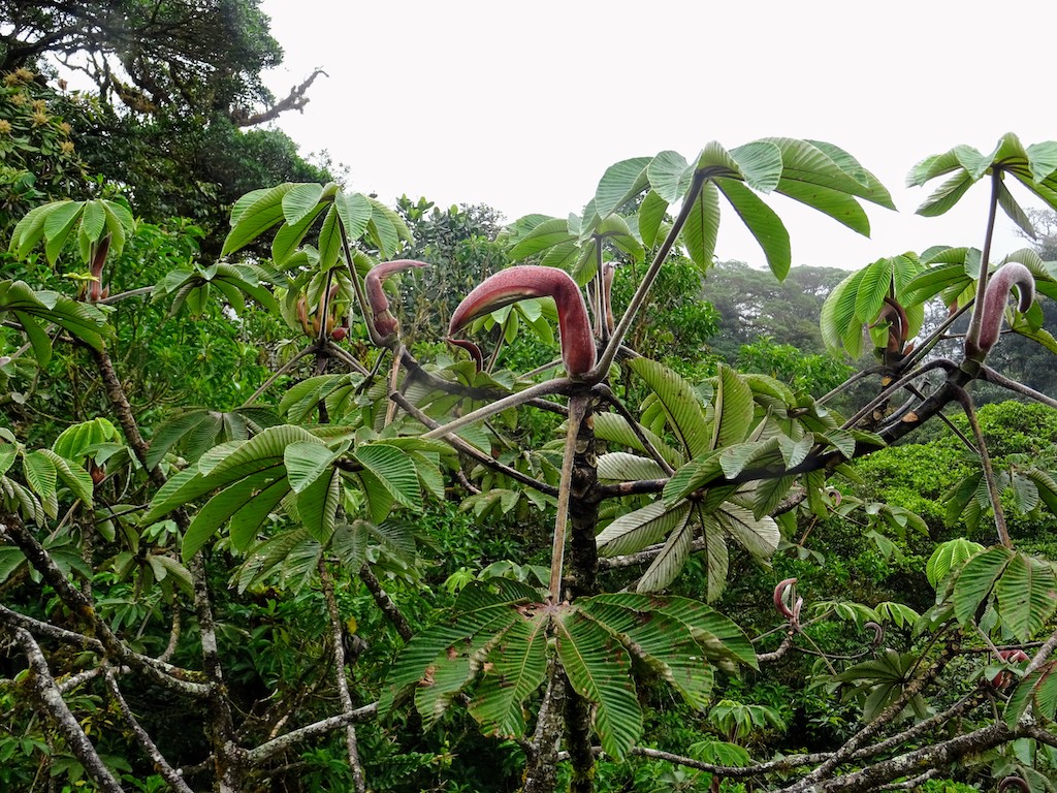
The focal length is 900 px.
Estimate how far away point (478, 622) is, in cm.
144.3
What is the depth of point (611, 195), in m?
1.578
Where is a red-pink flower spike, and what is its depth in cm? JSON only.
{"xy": [537, 288], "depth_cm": 165.3}
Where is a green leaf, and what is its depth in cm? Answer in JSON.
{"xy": [601, 679], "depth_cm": 134.4}
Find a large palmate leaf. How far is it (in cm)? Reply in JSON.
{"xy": [576, 642], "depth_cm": 139.4}
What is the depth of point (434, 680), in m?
1.395
